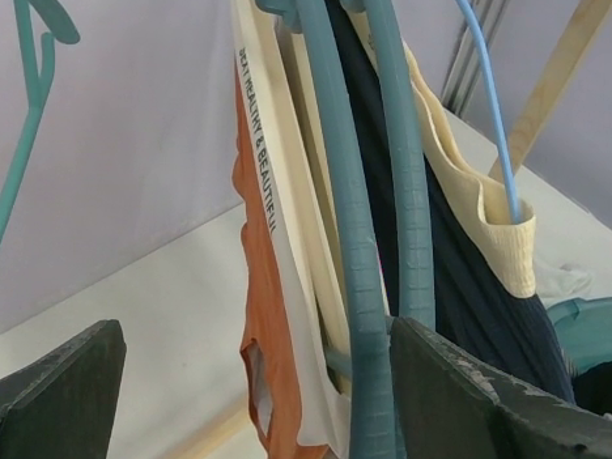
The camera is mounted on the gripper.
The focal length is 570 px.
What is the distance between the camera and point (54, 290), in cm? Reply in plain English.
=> From where the picture was taken, point (54, 290) is about 62.5 cm away.
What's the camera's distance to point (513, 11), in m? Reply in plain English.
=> The depth of point (513, 11) is 0.824 m.
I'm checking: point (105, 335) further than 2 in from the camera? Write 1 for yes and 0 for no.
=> 1
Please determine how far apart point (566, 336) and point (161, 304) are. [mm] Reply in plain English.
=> The real-world distance between point (566, 336) and point (161, 304) is approximately 453 mm.
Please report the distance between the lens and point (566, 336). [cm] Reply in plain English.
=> Point (566, 336) is at a depth of 62.2 cm.
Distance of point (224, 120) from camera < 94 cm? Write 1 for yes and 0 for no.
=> 1
